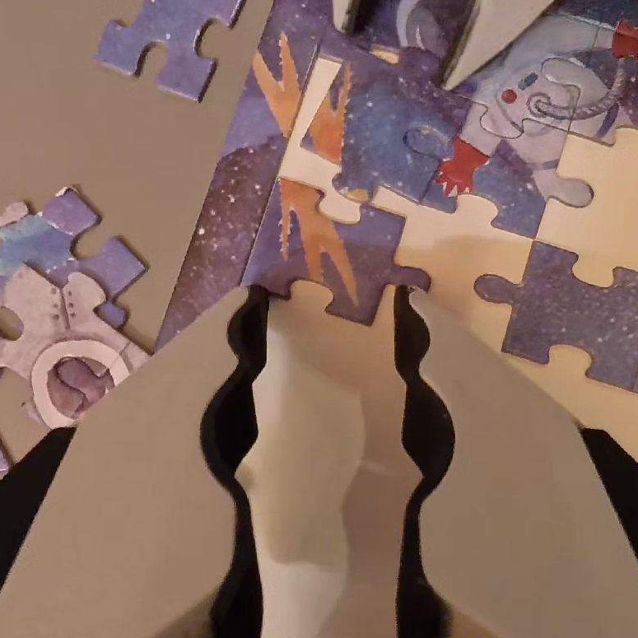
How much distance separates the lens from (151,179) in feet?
0.528

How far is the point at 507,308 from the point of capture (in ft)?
0.505

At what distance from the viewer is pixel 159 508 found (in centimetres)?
8.1

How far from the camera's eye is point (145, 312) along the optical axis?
0.156 m

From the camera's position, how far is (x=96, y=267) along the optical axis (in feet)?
0.516

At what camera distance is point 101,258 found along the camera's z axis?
6.20 inches

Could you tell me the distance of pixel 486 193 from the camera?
15.8cm
